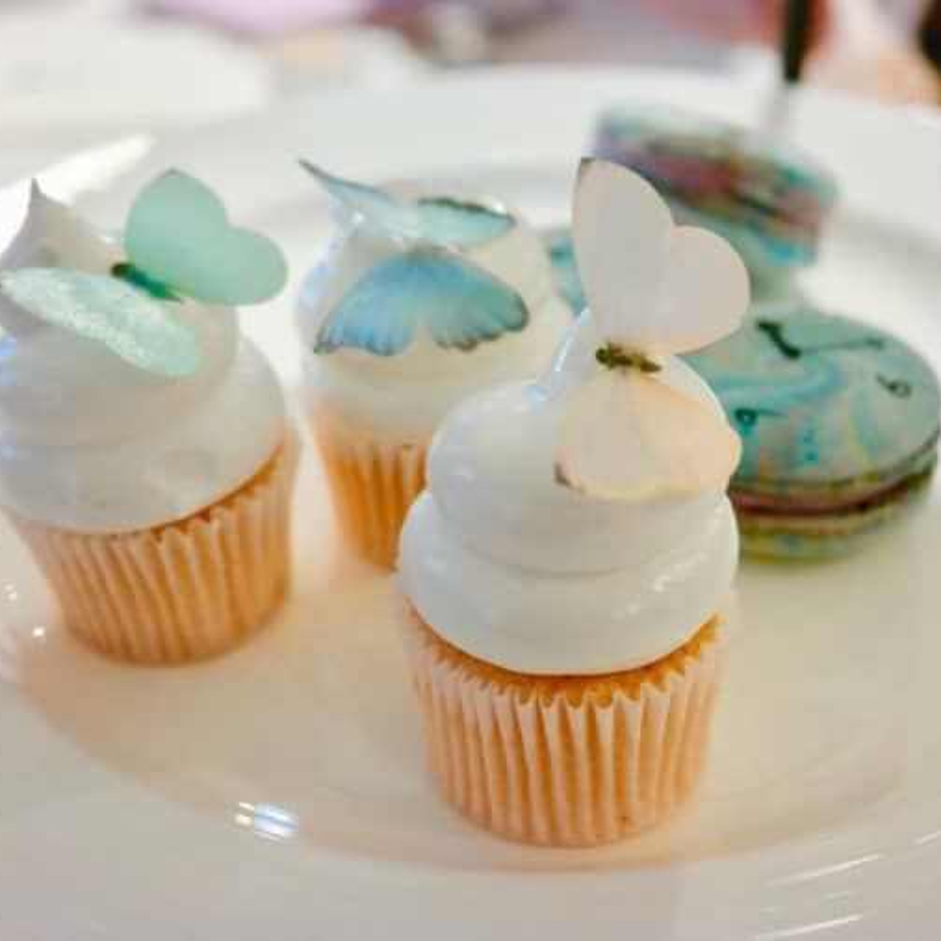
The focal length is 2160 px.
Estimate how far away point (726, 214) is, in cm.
36.9
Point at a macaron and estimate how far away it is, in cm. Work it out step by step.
Pixel: (823, 429)
Endpoints: (795, 307), (849, 552)
Apparent size = √((849 - 795)² + (552 - 307)²) = 251 px
Physical size ≈ 3.8 cm
Distance from the camera = focal length · physical size / apparent size = 2160 · 3.8 / 251 = 32.7 cm
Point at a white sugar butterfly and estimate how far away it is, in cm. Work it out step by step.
Pixel: (643, 329)
Endpoints: (639, 177), (646, 496)
Apparent size = √((646 - 639)² + (496 - 177)²) = 319 px
Physical size ≈ 3.9 cm
Distance from the camera = focal length · physical size / apparent size = 2160 · 3.9 / 319 = 26.4 cm
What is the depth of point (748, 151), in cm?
37.0
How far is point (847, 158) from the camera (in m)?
0.418
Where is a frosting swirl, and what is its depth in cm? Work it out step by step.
Pixel: (559, 537)
Endpoints: (429, 470), (711, 615)
Apparent size = √((711 - 429)² + (615 - 470)²) = 317 px
Physical size ≈ 4.0 cm
Distance from the camera = focal length · physical size / apparent size = 2160 · 4.0 / 317 = 27.3 cm
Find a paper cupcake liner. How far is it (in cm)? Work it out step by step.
Pixel: (565, 737)
Endpoints: (424, 730), (706, 745)
Apparent size = √((706 - 424)² + (745 - 730)²) = 282 px
Physical size ≈ 3.7 cm
Distance from the camera = focal length · physical size / apparent size = 2160 · 3.7 / 282 = 28.3 cm
